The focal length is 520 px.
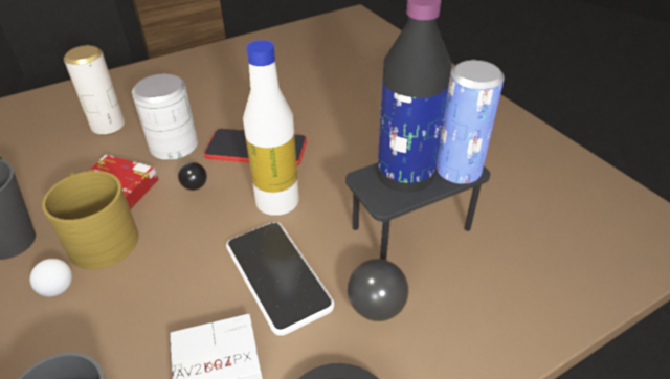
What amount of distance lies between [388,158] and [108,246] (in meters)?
0.347

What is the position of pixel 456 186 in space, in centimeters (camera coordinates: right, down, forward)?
(14.0, -0.3, 60.4)

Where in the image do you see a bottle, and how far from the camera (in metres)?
(414, 99), 0.514 metres

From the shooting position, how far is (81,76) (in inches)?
30.00

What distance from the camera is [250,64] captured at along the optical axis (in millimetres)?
572

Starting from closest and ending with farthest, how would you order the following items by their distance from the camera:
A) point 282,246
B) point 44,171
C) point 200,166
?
1. point 282,246
2. point 200,166
3. point 44,171

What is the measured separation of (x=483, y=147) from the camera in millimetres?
573

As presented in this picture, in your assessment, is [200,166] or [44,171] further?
[44,171]

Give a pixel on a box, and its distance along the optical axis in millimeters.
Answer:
[214,360], 518 millimeters

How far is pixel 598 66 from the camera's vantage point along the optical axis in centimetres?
235.0

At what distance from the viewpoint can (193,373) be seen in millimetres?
508

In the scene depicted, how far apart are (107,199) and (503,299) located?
1.651 ft

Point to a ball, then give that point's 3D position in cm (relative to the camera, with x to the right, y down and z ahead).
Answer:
(50, 277), at (-31.7, 9.9, 58.1)

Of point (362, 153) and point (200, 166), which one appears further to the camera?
point (362, 153)

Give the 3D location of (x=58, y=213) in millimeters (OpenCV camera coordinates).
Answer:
(-337, 29, 634)

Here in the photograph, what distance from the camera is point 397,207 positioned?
57.9 centimetres

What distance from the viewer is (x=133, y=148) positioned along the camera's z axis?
2.667 ft

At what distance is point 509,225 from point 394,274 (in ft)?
0.718

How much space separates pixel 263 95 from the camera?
0.593 metres

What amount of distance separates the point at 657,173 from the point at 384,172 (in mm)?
1608
